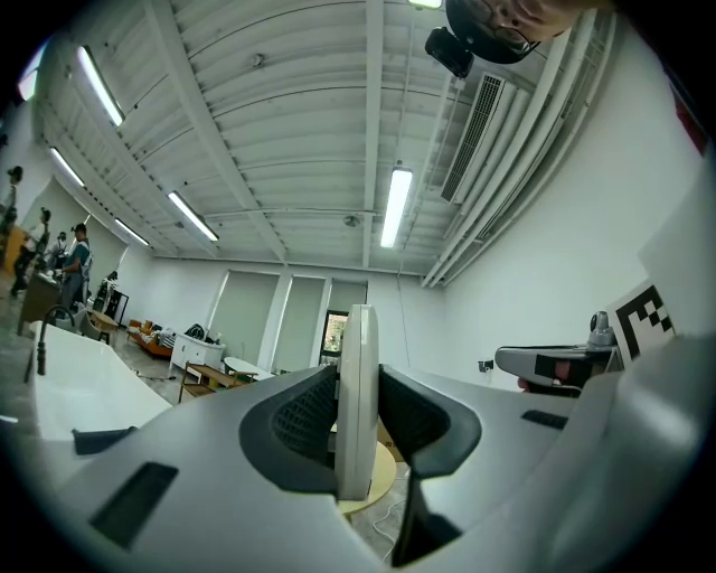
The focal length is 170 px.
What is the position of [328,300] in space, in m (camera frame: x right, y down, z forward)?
(-0.649, 0.344, 3.800)

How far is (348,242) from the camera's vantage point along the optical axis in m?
3.298

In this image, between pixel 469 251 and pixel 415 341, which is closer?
pixel 469 251

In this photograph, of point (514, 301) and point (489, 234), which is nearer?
point (514, 301)

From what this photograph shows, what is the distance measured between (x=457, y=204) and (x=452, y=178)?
2.145ft

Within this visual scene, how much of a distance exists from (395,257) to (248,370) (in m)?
3.569

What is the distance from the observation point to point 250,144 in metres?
1.545

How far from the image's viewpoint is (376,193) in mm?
2182

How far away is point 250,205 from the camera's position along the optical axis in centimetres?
232.5

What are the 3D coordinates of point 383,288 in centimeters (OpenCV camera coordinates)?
(59.1, 6.3, 378.9)

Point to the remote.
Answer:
(356,404)

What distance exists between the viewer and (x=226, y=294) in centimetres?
383.6

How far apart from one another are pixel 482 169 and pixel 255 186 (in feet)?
9.956

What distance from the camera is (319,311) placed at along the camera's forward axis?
3.689 m

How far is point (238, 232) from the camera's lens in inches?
126.78

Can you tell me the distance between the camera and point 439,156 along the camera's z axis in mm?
1551

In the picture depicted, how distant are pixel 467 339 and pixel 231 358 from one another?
4248mm

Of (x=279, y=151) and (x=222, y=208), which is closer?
(x=279, y=151)
